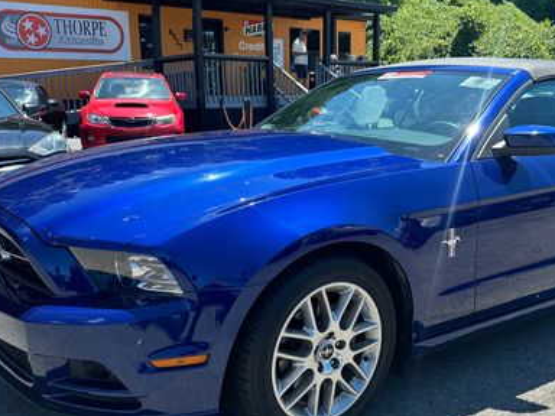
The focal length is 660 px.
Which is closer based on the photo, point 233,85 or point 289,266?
point 289,266

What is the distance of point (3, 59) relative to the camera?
17.7 metres

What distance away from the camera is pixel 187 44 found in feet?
71.6

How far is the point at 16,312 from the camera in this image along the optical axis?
2.36 metres

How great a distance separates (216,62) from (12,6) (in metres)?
5.29

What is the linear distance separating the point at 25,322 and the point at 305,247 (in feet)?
3.28

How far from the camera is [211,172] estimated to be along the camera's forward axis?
2.71 meters

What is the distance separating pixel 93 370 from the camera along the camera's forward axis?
7.53 ft

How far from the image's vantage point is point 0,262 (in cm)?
265

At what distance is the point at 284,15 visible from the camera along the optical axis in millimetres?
23298

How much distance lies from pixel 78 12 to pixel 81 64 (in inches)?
54.0

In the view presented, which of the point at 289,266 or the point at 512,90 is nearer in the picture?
the point at 289,266

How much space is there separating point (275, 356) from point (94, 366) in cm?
63

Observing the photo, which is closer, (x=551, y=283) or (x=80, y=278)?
(x=80, y=278)

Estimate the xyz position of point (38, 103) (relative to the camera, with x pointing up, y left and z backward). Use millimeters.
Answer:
(1778, 4075, -11659)

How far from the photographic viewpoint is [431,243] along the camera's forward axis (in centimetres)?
276

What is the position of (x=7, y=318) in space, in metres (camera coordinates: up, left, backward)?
(-0.39, 0.96, -2.39)

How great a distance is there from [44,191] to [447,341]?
1.85 metres

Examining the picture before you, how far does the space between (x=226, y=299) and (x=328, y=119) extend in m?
1.74

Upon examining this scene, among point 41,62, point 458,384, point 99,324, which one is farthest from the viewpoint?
point 41,62

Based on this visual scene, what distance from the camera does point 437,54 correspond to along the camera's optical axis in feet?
113

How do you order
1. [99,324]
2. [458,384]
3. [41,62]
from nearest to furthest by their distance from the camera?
[99,324] → [458,384] → [41,62]

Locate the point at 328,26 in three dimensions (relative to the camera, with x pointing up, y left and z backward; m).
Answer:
(5.48, -1.57, -20.39)
